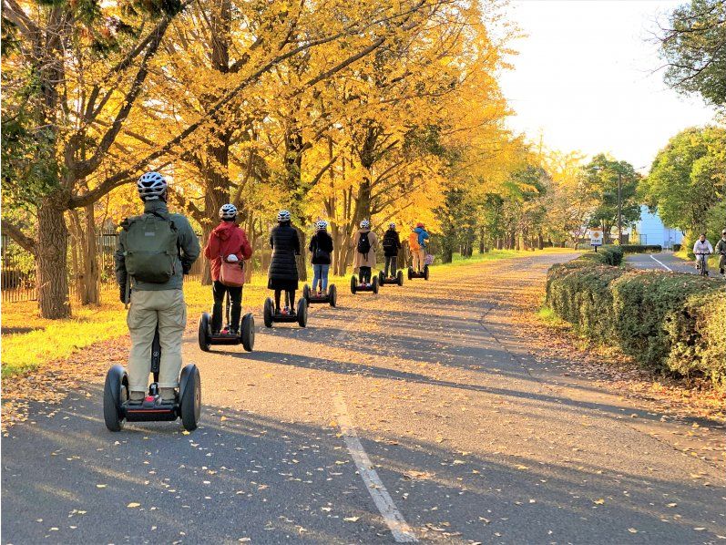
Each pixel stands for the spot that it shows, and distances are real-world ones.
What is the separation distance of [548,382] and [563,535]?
4.88 meters

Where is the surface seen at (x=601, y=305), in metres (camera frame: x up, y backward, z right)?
(-0.54, -11.72, 3.89)

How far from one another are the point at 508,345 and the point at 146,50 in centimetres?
1009

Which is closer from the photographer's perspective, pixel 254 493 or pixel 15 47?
pixel 254 493

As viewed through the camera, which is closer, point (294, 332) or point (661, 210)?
point (294, 332)

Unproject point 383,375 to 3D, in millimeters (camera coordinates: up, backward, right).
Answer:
(-1318, -9258, 258)

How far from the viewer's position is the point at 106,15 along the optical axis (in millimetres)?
11886

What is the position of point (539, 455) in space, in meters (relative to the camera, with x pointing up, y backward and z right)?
(-1.49, -5.87, 1.44)

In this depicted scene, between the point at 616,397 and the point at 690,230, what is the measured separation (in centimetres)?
6456

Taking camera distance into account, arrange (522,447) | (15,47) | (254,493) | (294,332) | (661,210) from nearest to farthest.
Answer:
(254,493) → (522,447) → (15,47) → (294,332) → (661,210)

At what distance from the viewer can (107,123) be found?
753 inches

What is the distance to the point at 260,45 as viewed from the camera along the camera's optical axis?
19.2 metres

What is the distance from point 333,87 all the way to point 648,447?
19.1 meters

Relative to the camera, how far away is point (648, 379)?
30.1 ft

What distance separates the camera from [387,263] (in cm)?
2433

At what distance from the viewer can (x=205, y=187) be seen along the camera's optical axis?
24.0m

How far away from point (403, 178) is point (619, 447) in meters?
26.5

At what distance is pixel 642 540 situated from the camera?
421 centimetres

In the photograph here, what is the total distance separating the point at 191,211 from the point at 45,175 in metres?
14.5

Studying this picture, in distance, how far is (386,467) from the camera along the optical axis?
5445 millimetres

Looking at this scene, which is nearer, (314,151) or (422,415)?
(422,415)

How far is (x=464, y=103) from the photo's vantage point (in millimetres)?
26248

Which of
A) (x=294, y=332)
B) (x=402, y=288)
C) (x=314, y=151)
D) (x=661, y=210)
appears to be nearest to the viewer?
(x=294, y=332)
